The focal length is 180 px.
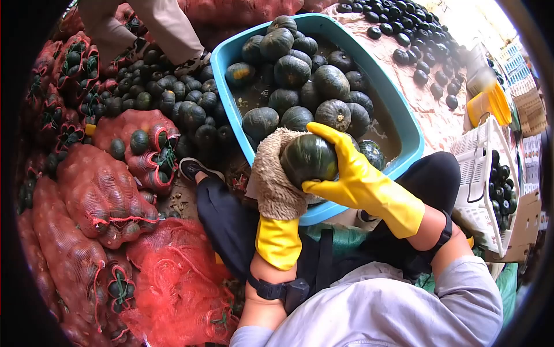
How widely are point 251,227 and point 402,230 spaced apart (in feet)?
0.884

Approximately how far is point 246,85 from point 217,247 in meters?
0.455

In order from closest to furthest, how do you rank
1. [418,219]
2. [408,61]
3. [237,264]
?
[418,219], [237,264], [408,61]

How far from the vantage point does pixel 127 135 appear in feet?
1.747

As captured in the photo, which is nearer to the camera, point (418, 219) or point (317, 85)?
point (418, 219)

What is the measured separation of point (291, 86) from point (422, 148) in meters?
0.383

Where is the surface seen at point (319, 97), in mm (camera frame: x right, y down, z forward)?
(84, -165, 376)

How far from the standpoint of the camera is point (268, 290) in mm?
256

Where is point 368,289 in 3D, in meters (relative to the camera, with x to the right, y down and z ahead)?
(0.119, 0.165, 0.185)

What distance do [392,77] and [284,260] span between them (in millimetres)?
952

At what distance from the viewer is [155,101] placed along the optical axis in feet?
2.031

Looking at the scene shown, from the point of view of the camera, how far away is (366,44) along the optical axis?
724mm

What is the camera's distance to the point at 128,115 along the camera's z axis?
22.34 inches

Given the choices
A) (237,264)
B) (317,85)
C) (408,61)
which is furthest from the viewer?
(408,61)

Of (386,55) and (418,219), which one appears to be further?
(386,55)

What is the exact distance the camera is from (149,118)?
58.0 centimetres

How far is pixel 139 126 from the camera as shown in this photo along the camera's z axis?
55.5cm

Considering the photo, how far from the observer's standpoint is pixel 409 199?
0.752ft

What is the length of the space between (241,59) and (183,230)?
71.0 cm

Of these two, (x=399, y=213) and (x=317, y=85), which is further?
(x=317, y=85)

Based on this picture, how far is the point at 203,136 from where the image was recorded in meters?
0.612

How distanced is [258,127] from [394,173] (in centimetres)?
33.3

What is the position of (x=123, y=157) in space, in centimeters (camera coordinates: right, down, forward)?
(-67.5, -5.3, 51.9)
